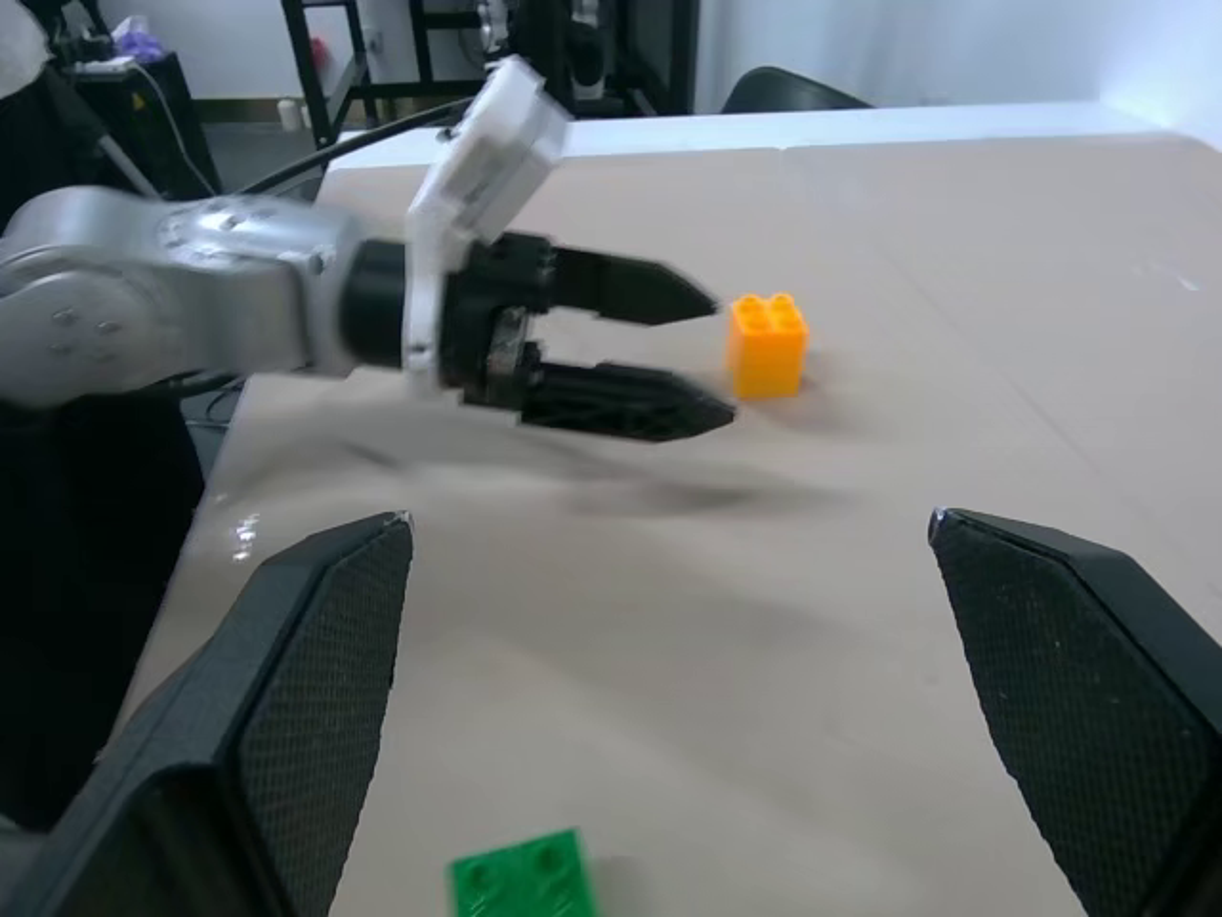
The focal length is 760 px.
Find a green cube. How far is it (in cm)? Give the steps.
Location: (522, 883)
Edge pixels: (449, 873), (587, 873)
Apparent span = 587 − 449 = 138 px
True span ≈ 3.1 cm
Distance = focal length × true span / apparent span = 760 × 3.1 / 138 = 17.1 cm
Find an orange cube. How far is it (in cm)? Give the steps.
Location: (770, 344)
Edge pixels: (768, 297), (768, 398)
Apparent span = 398 − 297 = 101 px
True span ≈ 4.9 cm
Distance = focal length × true span / apparent span = 760 × 4.9 / 101 = 36.9 cm
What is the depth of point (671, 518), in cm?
29.3
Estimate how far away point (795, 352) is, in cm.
34.7
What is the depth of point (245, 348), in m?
0.255
